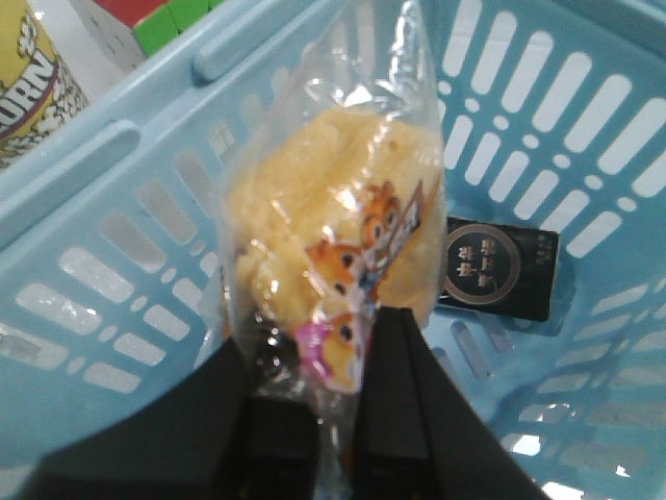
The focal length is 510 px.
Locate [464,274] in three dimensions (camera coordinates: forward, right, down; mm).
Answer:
(304, 78, 28)

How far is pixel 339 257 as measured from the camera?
0.102 m

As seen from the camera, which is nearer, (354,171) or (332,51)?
(354,171)

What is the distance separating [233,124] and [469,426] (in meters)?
0.174

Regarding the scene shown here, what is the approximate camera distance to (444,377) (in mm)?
90

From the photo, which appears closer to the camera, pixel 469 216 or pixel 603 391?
pixel 603 391

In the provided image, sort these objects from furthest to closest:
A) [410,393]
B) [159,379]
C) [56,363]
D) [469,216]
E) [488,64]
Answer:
[469,216] > [159,379] > [488,64] > [56,363] > [410,393]

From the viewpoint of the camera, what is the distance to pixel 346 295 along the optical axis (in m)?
0.099

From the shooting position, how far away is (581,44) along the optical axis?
0.715 ft

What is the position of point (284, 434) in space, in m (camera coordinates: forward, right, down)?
(0.077, -0.007, 0.031)

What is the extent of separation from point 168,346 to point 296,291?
0.229 meters

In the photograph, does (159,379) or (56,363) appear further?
(159,379)

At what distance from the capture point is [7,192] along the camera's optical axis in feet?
0.549

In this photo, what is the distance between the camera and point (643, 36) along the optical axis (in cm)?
19.9

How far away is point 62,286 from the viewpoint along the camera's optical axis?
0.664ft

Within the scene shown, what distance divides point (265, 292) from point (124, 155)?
0.121m

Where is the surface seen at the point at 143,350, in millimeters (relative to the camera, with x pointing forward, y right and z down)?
(281, -104, 68)

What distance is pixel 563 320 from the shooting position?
313 mm

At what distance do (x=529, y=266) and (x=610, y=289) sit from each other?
0.145 ft

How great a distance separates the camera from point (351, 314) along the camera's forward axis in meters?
0.097

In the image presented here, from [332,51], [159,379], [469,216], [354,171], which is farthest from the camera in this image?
[469,216]

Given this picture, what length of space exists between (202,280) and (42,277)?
0.100 metres

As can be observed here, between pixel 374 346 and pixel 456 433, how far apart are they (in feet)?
0.084
